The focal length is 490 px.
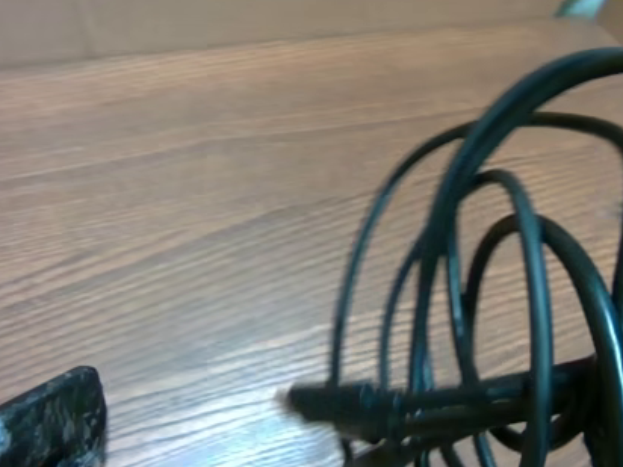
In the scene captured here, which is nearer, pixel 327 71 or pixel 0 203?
pixel 0 203

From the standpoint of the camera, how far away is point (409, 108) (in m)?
0.558

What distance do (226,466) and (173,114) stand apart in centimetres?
34.1

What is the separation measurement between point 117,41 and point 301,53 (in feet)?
0.674

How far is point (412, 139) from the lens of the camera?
0.524 metres

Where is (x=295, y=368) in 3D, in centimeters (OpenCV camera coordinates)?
(-1.1, 9.8, 36.3)

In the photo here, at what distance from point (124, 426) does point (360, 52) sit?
0.490 metres

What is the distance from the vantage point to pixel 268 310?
15.30 inches

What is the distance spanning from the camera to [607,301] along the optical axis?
3.30 inches

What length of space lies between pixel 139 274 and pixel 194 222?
0.207 feet

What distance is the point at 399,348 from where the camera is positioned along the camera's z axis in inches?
14.88

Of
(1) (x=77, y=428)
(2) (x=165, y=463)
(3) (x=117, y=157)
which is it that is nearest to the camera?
(1) (x=77, y=428)

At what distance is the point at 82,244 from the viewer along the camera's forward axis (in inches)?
16.12

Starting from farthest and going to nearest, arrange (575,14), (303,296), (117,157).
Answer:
(575,14), (117,157), (303,296)

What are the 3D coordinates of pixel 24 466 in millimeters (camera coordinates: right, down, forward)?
(-42, 35, 77)

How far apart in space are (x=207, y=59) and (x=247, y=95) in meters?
0.076

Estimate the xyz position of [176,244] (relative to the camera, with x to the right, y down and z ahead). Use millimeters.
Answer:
(-111, 9, 418)

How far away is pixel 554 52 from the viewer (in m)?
0.670

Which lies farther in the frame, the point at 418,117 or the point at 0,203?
the point at 418,117

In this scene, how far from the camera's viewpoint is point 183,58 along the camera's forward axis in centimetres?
56.8

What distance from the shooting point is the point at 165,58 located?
565 mm

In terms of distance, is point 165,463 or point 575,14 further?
point 575,14

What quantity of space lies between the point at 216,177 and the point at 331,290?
15.6 cm
